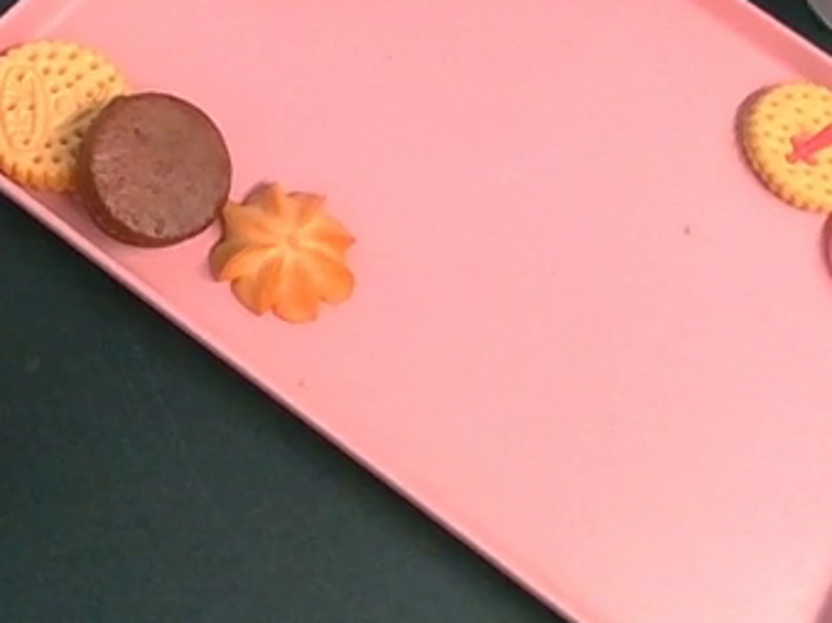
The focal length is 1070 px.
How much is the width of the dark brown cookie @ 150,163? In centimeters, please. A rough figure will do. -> Around 4 centimeters across.
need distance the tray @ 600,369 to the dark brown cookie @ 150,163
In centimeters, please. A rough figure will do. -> I'd say 15 centimeters.
